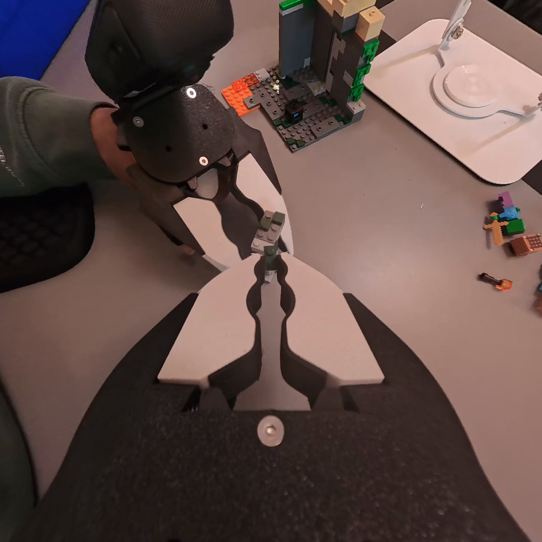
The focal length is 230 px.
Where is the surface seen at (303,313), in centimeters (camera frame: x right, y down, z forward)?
(1.2, 1.6, 8.5)

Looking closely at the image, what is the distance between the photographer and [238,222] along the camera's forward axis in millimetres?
248

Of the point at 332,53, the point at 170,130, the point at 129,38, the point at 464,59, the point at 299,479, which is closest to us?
the point at 299,479

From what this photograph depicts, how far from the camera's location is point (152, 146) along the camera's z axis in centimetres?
14.5

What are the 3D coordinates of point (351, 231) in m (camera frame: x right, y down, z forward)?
(0.085, -0.042, 0.240)

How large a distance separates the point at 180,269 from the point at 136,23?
0.189m

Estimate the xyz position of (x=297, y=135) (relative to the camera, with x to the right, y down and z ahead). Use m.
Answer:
(0.031, -0.161, 0.270)

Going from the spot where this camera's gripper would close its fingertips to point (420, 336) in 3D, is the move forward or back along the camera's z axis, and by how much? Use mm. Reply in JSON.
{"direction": "forward", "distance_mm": 67}

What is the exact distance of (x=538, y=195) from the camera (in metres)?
0.242

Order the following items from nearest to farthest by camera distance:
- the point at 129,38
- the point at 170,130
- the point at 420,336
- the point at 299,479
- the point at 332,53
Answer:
the point at 299,479 → the point at 129,38 → the point at 170,130 → the point at 420,336 → the point at 332,53

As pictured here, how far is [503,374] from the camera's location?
0.656 feet

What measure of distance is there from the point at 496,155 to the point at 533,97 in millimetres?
96

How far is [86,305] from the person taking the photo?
0.754 feet

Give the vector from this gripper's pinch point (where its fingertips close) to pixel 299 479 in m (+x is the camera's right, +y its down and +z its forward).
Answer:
(0.005, 0.048, -0.101)

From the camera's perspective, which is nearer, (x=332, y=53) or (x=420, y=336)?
(x=420, y=336)

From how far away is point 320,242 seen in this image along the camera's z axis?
23.8 cm

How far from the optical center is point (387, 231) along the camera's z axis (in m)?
0.238

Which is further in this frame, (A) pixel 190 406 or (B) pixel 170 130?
(B) pixel 170 130

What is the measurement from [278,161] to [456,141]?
20.3 centimetres

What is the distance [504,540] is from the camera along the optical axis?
0.039 m

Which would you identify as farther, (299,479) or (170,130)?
(170,130)

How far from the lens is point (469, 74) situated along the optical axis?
272mm

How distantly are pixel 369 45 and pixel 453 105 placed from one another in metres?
0.134

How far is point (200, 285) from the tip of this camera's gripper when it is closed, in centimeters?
11.5

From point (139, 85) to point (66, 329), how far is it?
23.4 centimetres

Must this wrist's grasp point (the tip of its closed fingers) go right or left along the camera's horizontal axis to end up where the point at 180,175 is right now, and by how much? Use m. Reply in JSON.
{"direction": "left", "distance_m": 0.061}
